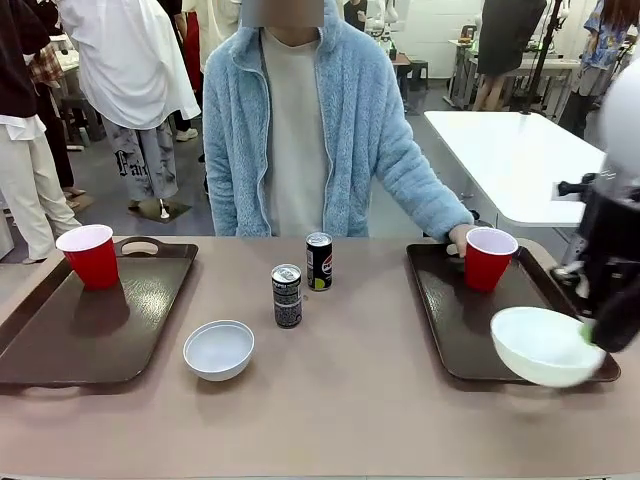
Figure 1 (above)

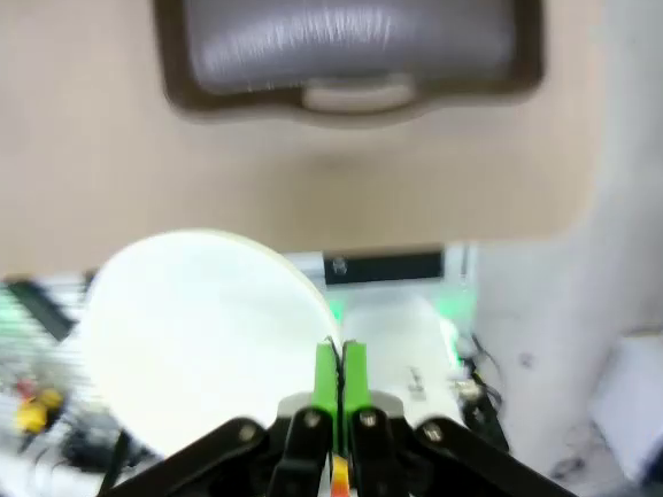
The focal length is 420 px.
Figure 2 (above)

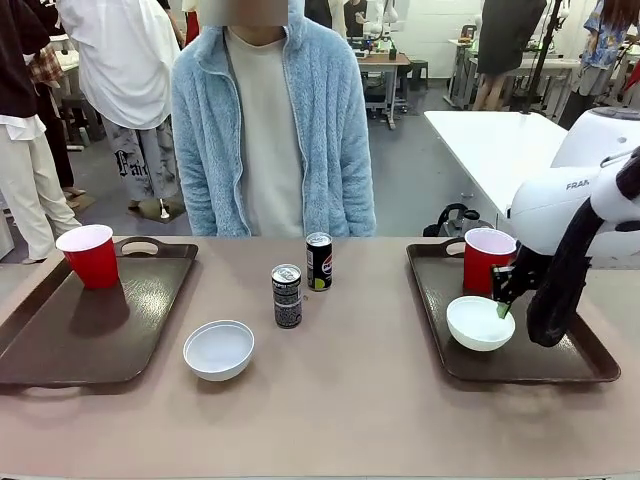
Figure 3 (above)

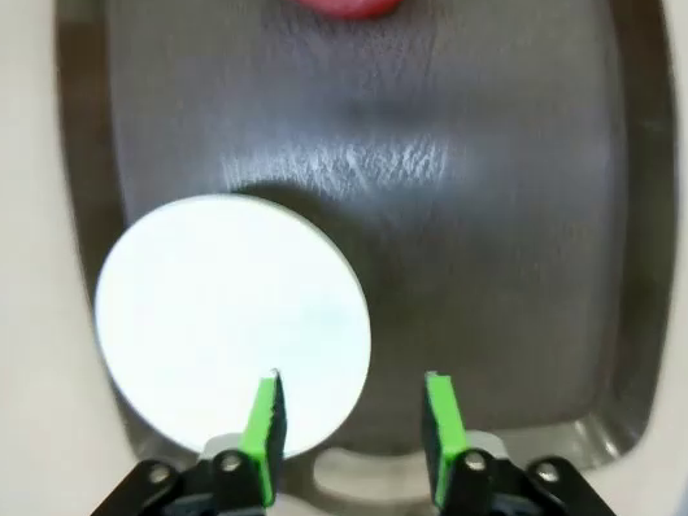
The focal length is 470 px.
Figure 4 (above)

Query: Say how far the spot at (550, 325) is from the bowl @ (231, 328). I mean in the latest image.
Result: 15.4 centimetres
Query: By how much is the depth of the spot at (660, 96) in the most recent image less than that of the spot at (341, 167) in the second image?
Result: 15.4 centimetres
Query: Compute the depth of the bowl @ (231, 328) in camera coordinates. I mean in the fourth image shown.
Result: 17.4 centimetres
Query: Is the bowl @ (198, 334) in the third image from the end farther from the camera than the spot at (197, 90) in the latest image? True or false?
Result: False
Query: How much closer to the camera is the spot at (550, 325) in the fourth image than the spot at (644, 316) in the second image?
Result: 129.5 centimetres
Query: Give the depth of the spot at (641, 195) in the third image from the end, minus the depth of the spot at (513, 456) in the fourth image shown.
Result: 104.6 centimetres
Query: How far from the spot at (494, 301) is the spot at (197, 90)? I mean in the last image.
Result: 17.3 centimetres
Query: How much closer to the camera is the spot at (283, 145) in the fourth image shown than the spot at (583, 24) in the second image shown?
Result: 6.2 centimetres
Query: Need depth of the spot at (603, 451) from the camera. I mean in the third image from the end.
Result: 194.8 centimetres
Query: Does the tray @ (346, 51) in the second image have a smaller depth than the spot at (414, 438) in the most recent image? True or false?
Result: False
